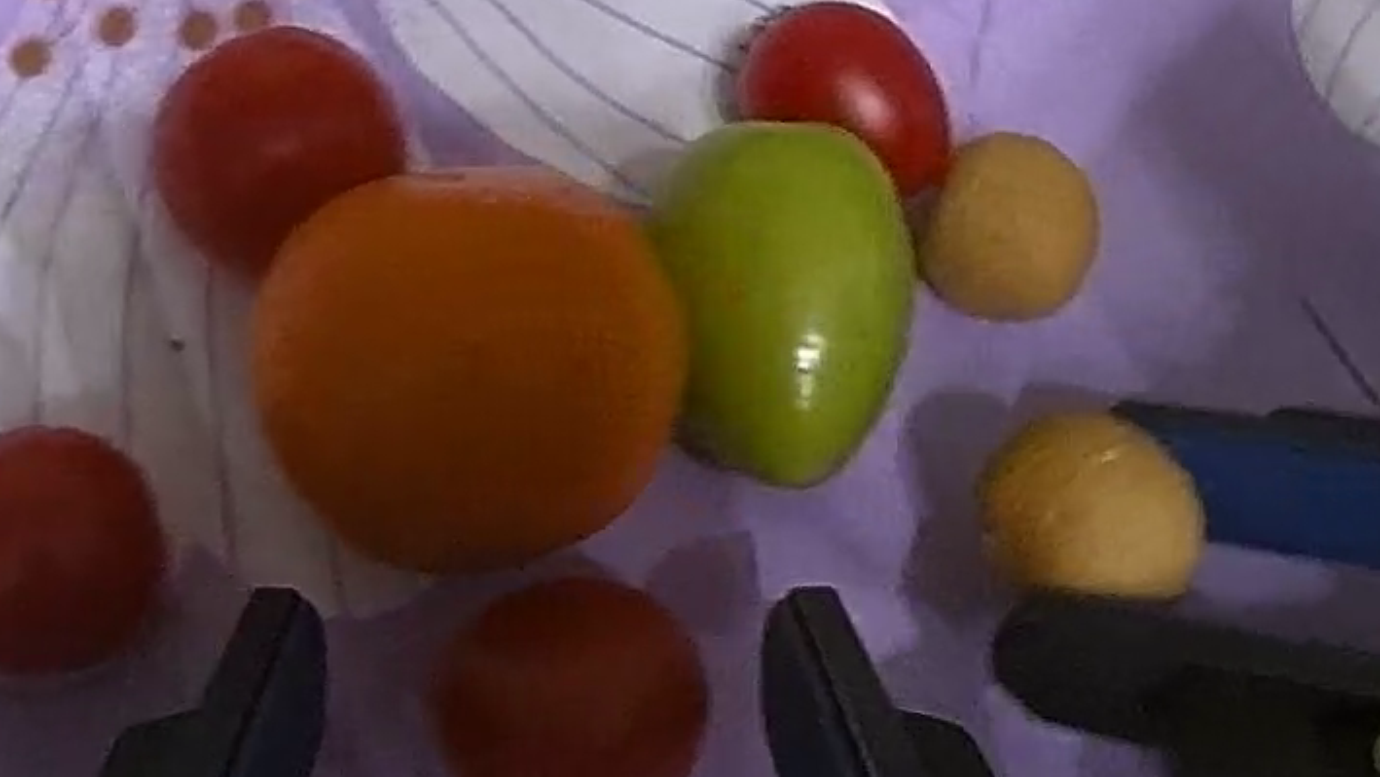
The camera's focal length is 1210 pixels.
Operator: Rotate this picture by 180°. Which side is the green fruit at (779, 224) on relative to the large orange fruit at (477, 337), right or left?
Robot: left
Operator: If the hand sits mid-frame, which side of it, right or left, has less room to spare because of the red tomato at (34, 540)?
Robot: left
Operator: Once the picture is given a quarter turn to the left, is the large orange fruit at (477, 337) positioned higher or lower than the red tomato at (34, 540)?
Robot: higher
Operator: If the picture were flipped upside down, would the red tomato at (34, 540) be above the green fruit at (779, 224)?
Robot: yes
